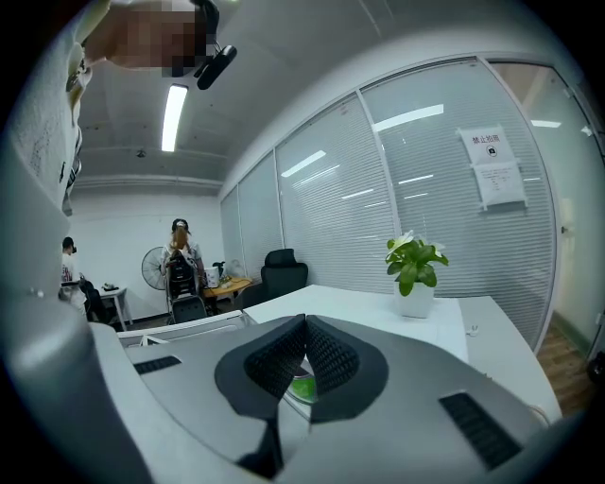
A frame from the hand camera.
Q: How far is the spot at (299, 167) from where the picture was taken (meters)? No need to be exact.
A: Relative to the camera, the spot at (299, 167) sits at a depth of 1.38 meters.
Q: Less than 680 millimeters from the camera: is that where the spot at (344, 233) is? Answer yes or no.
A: no
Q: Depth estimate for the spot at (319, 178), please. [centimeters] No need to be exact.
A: The camera sees the spot at (319, 178) at a depth of 122 centimeters.
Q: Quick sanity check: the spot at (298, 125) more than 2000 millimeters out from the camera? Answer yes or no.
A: no
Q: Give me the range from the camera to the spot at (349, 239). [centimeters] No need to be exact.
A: The spot at (349, 239) is at a depth of 108 centimeters.
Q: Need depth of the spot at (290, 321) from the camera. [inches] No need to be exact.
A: The z-distance from the camera to the spot at (290, 321) is 4 inches.
